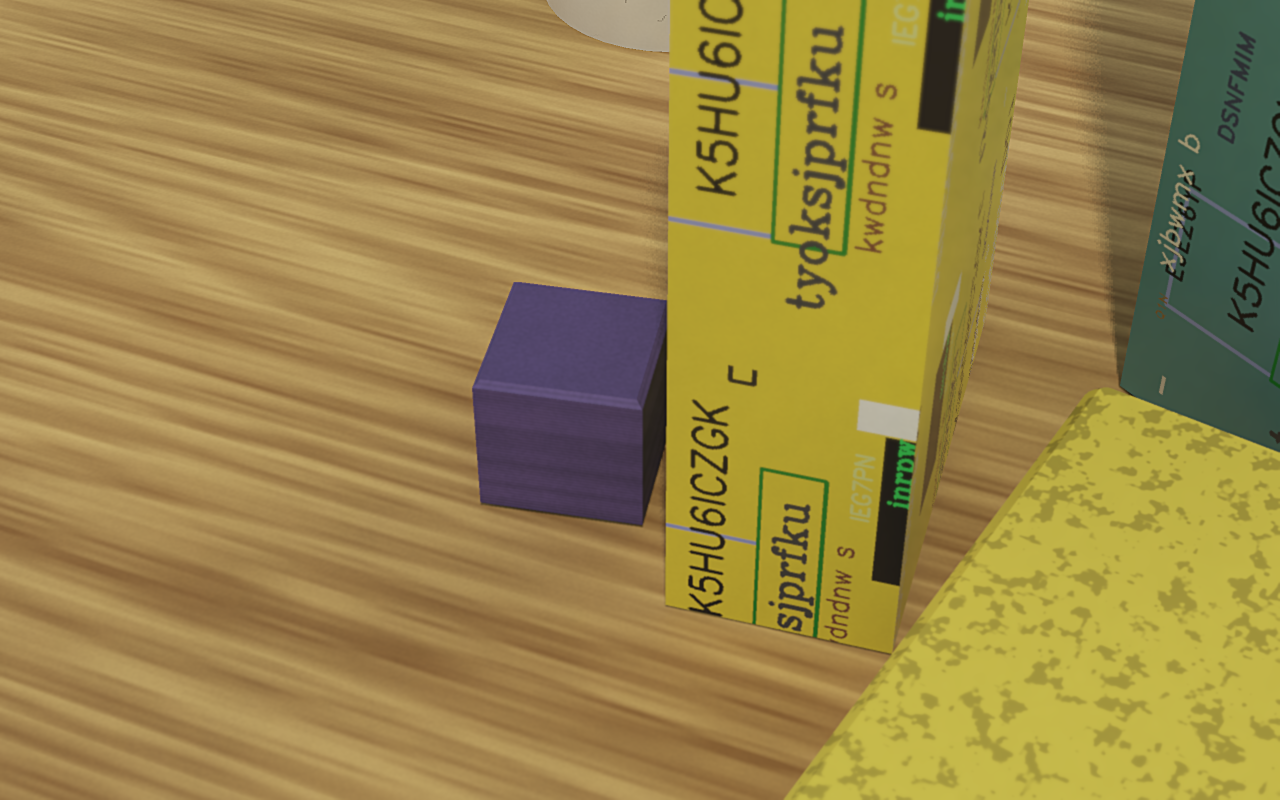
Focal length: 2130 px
- range to the cube at (573, 403): 33.3 centimeters.
- greater camera distance (pixel (1001, 287), pixel (1098, 20)): Pixel (1098, 20).
- pixel (1086, 521) depth (from camera): 29.8 centimeters.
- more distant: pixel (172, 271) or pixel (596, 350): Pixel (172, 271).
- distance between pixel (1086, 521) and the cube at (573, 403): 8.3 centimeters.
- depth of pixel (719, 589): 32.9 centimeters.
- direct distance pixel (638, 417)–pixel (172, 271): 11.4 centimeters.
